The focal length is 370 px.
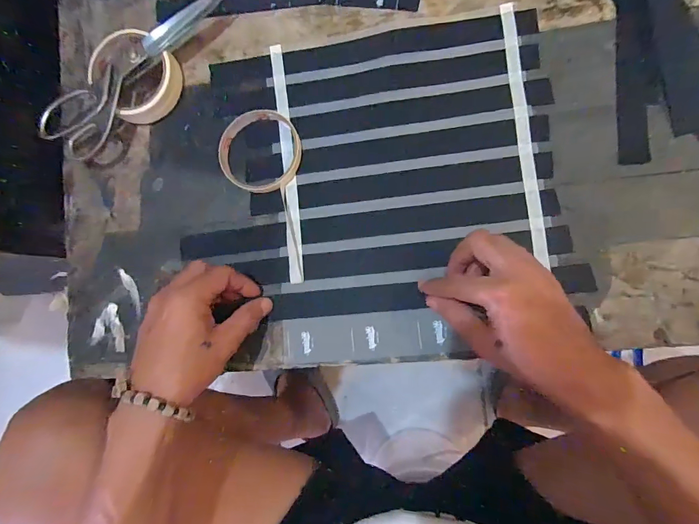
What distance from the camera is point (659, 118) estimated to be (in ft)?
1.113

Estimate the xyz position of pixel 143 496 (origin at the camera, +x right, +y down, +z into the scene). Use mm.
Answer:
(-145, 166, 264)

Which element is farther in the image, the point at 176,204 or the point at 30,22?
the point at 30,22

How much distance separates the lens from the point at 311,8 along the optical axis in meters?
0.395

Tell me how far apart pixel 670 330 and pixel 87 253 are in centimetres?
55.8

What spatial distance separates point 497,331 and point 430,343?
7.9cm

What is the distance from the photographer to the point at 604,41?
352 millimetres

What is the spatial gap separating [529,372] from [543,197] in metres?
0.166

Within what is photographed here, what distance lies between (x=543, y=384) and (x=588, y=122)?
24.8cm

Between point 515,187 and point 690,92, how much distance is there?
0.171m

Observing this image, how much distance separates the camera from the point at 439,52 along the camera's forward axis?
15.00 inches

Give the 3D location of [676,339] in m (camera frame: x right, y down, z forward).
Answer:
(0.274, 0.065, 0.313)

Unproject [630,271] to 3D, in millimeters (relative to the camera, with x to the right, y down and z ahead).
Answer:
(249, 9, 330)

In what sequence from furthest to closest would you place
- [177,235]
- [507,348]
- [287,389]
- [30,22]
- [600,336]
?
[287,389] > [30,22] > [177,235] > [600,336] > [507,348]

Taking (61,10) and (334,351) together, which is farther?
(61,10)

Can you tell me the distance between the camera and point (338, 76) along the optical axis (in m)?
0.388

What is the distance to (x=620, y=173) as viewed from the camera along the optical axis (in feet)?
1.118

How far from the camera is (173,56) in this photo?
0.404 meters

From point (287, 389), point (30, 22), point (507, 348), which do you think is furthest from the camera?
point (287, 389)

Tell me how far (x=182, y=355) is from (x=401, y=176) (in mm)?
269

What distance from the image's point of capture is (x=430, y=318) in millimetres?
344

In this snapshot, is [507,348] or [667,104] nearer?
[507,348]

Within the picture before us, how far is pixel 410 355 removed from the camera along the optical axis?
345 millimetres
